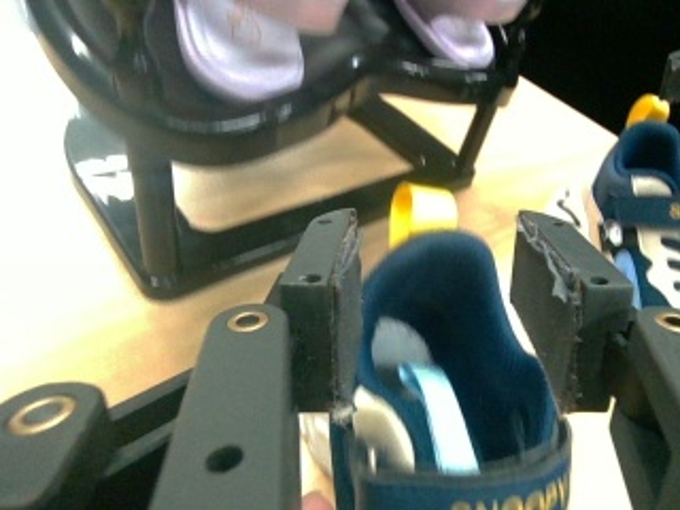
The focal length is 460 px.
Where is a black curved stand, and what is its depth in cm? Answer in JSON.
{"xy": [154, 120], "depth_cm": 17.3}
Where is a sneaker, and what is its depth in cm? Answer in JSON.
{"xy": [668, 217], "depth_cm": 27.4}
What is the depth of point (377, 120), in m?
0.415
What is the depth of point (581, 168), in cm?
48.1
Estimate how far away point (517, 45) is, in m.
0.321
